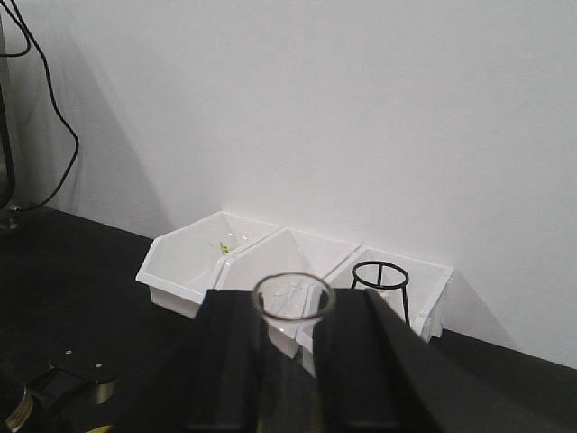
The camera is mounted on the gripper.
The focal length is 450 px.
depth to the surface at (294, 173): 83 cm
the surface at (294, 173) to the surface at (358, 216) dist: 14 cm
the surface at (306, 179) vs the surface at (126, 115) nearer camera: the surface at (306, 179)
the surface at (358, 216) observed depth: 79 cm
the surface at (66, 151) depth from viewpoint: 116 cm
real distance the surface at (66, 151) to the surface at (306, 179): 70 cm
